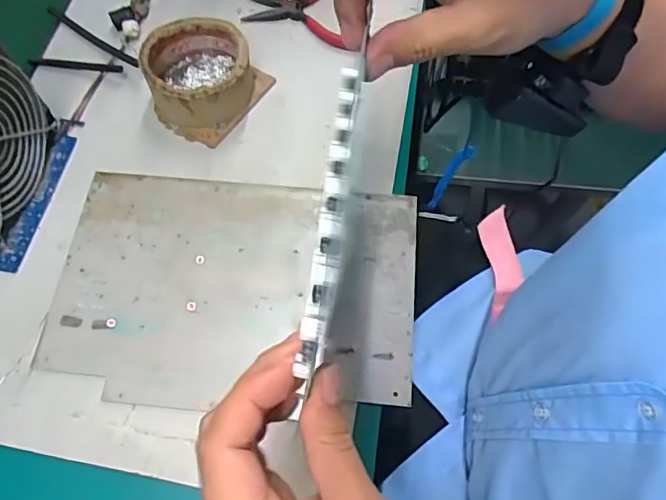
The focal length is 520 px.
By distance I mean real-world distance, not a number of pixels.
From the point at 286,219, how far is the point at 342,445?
21.1 cm

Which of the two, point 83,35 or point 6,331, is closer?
point 6,331

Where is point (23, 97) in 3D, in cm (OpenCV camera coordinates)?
(-22.2, -10.9, 36.6)

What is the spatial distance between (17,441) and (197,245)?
6.64 inches

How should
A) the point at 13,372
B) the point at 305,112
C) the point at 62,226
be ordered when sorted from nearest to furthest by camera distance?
the point at 13,372
the point at 62,226
the point at 305,112

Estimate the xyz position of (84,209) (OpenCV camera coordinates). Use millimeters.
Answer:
(-190, -31, 391)

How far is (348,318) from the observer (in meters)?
0.36

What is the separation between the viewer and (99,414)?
334 millimetres

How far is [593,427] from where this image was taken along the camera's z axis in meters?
0.31

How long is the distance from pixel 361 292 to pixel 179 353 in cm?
13.0

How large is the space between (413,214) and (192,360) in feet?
0.62

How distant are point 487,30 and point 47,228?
33.2cm

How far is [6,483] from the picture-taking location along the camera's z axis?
31.6 cm

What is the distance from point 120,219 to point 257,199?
105 mm

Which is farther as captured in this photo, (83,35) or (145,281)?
(83,35)

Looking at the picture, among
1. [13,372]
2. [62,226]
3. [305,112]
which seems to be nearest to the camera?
[13,372]

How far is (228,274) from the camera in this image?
0.37 meters

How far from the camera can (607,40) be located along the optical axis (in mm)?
302

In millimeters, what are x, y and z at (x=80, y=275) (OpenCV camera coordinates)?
(-183, 19, 371)

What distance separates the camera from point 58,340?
35.2 cm

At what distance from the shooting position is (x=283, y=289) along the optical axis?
36.8 centimetres

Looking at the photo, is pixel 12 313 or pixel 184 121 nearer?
pixel 12 313

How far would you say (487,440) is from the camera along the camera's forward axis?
0.40 metres
